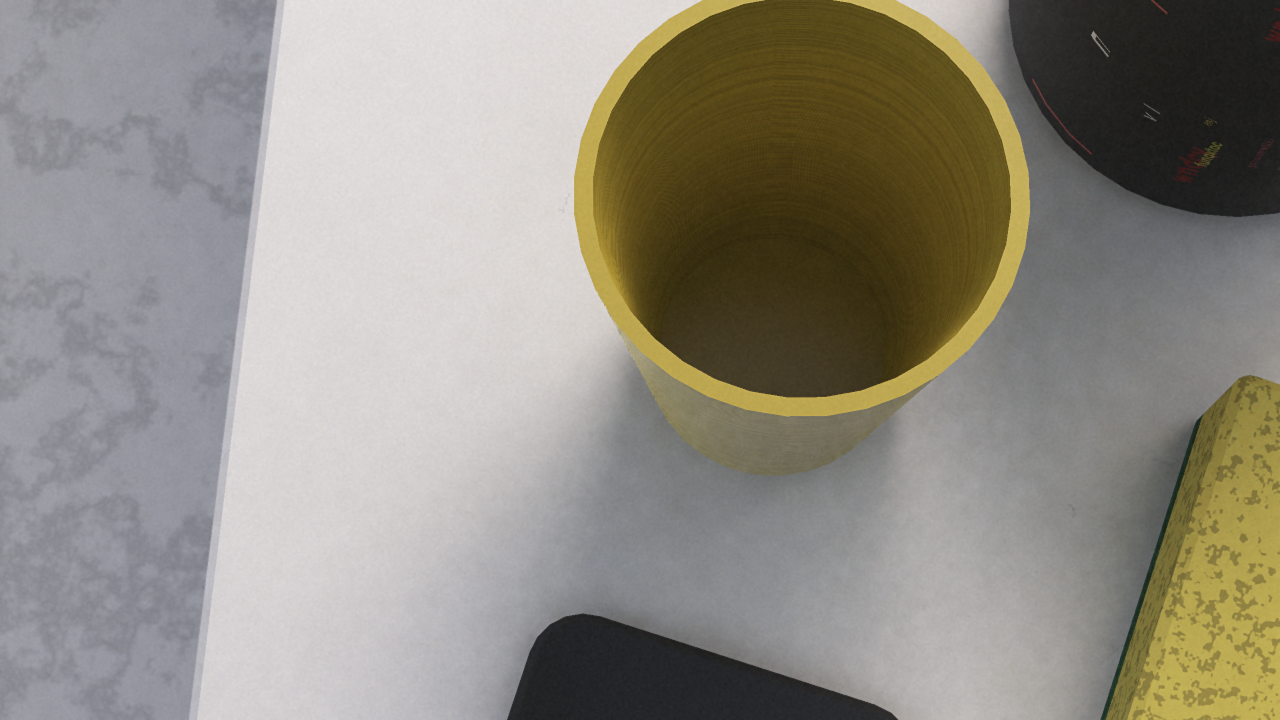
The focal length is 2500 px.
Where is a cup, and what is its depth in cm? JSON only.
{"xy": [798, 219], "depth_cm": 49.0}
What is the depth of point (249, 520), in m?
0.493
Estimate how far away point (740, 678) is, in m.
0.476
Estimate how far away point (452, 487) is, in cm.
49.4
